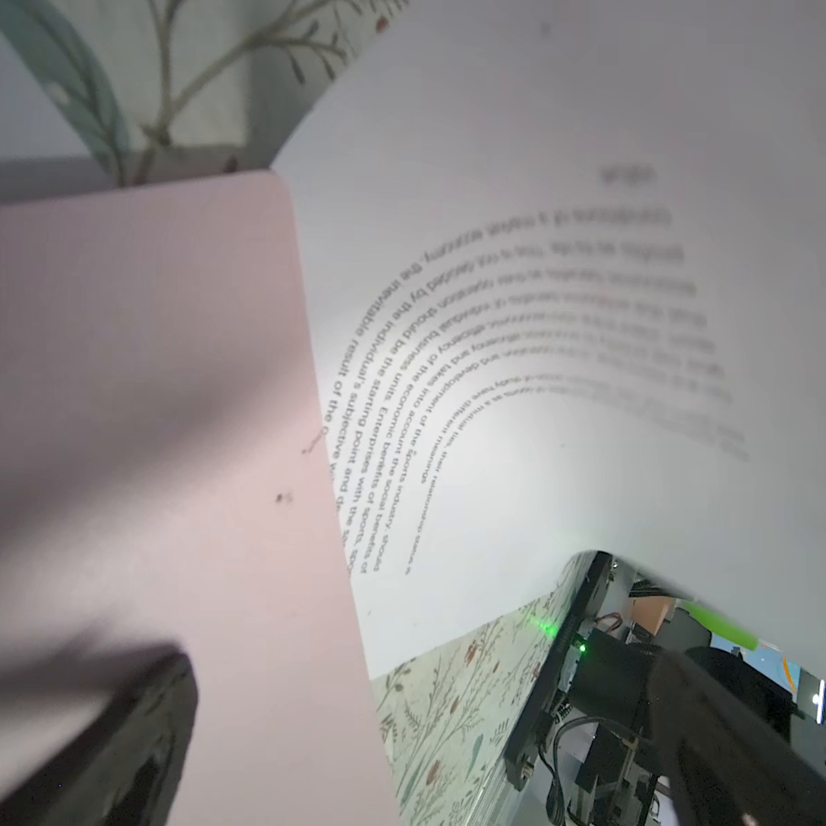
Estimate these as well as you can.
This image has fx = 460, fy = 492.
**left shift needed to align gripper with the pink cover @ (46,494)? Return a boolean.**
true

